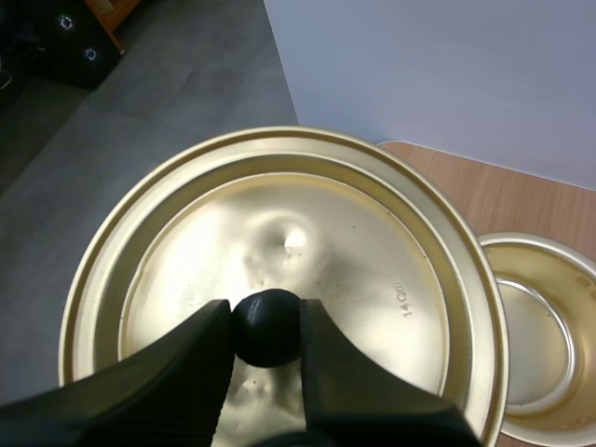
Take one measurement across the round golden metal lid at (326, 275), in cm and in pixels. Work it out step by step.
Actual span ≈ 15.3 cm
Edges: (91, 242), (500, 301)
Apparent span = √((500 - 91)² + (301 - 242)²) = 413 px
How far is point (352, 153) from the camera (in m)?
0.15
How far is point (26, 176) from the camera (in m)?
1.57
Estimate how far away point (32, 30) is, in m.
1.71
